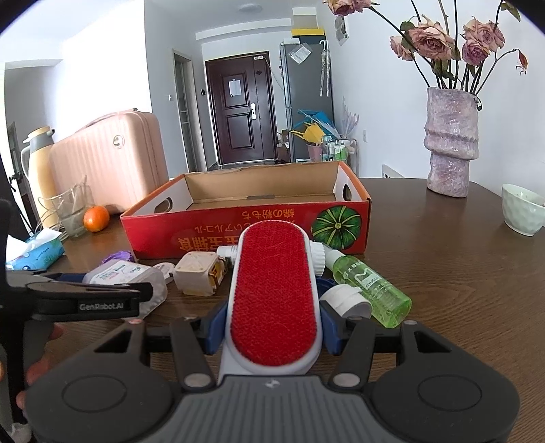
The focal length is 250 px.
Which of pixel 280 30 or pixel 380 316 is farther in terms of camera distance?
pixel 280 30

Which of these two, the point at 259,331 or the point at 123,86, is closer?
the point at 259,331

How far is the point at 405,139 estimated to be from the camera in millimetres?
1083

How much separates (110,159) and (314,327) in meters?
0.57

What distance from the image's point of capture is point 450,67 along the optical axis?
33.0 cm

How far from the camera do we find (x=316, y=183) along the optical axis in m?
0.50

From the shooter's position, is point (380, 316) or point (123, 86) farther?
point (123, 86)

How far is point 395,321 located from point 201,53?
5233 millimetres

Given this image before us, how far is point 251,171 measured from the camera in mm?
497

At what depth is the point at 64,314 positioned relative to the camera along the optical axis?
11.9cm

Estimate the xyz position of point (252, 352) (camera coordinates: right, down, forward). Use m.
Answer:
(-0.009, 0.049, 0.108)

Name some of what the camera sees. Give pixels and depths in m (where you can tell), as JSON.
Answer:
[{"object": "green bottle", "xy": [370, 286], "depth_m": 0.211}, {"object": "pale bowl", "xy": [521, 208]}, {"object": "red lint brush", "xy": [274, 296], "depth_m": 0.135}]

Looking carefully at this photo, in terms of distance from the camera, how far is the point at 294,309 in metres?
0.13

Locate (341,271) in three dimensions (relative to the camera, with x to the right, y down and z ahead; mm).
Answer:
(67, 25, 244)

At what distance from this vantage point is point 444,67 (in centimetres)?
32.1

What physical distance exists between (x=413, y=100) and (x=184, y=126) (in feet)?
11.01

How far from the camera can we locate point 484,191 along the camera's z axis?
1.644 feet

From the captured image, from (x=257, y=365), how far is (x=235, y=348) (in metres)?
0.01
